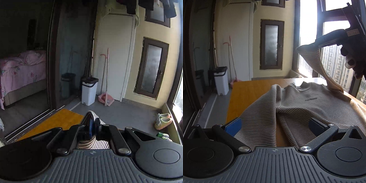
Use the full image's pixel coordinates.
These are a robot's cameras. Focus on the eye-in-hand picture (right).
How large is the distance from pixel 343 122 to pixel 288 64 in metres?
2.06

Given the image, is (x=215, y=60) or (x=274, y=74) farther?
(x=274, y=74)

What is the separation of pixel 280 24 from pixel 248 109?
2023 millimetres

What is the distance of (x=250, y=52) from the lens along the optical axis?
181.4 cm

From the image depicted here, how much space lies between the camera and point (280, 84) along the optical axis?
518mm

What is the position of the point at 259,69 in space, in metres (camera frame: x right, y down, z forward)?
(-0.299, -0.453, 2.060)

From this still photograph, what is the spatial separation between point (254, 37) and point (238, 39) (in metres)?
0.29

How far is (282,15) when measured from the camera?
1653mm

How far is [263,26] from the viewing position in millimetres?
1691

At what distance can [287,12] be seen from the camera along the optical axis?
1.64m

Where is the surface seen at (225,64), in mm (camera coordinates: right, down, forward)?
(-905, -497, 1724)

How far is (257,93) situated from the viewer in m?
0.42

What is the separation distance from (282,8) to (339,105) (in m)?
2.12

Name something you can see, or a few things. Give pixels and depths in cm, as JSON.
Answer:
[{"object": "orange wooden worktop", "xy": [246, 96], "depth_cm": 39.3}]

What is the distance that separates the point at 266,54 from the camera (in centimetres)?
196.6

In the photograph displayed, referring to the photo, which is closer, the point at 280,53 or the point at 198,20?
the point at 198,20

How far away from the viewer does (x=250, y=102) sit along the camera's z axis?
1.150 feet

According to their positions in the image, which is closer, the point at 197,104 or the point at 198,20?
the point at 197,104
